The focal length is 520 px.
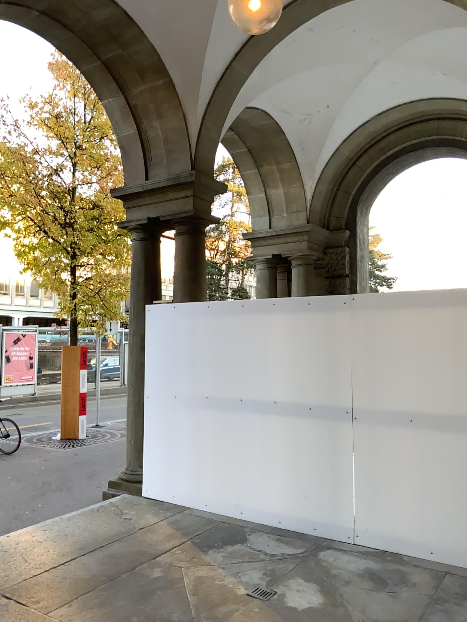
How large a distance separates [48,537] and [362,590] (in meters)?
2.63

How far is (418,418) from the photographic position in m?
4.11

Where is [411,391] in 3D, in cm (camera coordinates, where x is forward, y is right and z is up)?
(416, 144, -70)

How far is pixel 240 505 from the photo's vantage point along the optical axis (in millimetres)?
4887

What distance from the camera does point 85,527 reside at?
4633 millimetres

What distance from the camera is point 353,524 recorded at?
432cm

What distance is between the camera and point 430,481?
4.01 m

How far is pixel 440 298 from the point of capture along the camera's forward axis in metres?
4.10

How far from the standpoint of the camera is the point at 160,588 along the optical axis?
11.4 ft

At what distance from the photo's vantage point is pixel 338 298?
4590mm

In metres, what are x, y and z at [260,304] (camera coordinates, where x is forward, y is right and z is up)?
(4.97, 0.27, 0.00)

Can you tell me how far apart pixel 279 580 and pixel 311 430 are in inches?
53.2

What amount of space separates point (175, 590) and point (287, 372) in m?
2.06

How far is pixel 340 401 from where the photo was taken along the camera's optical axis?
4.48 meters

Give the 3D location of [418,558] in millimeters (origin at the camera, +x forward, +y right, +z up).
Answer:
(3949, 1421, -1950)
